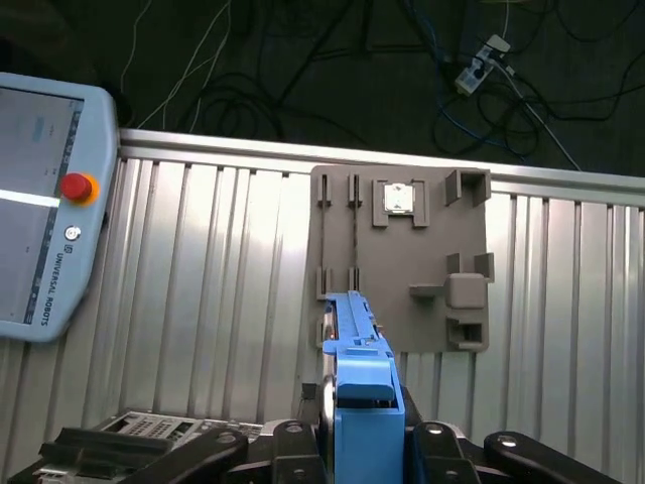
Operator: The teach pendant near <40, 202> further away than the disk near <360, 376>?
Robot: Yes.
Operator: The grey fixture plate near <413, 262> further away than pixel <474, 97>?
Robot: No.
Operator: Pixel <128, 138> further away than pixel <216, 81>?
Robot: No.
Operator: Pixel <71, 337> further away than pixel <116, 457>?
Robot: Yes.
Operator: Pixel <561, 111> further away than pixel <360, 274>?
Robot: Yes.
